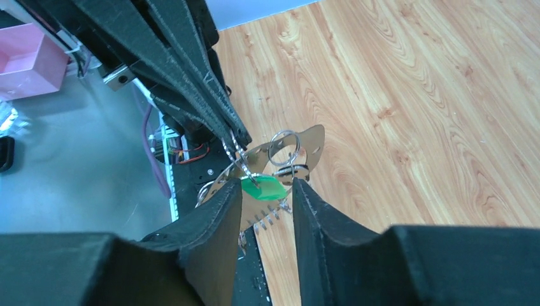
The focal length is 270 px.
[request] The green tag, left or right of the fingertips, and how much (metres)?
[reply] right 0.008
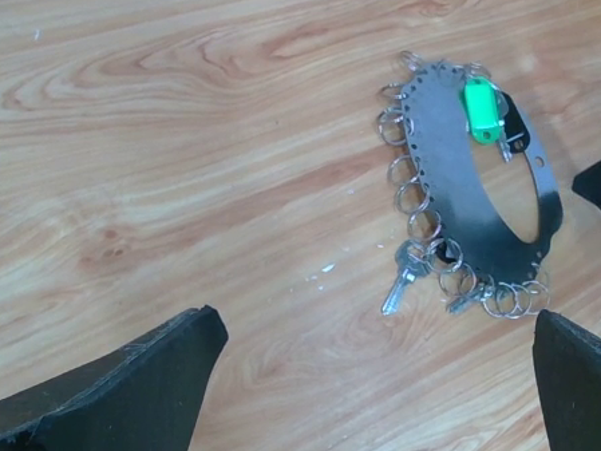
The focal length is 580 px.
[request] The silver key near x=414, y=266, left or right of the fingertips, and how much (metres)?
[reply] right 0.026
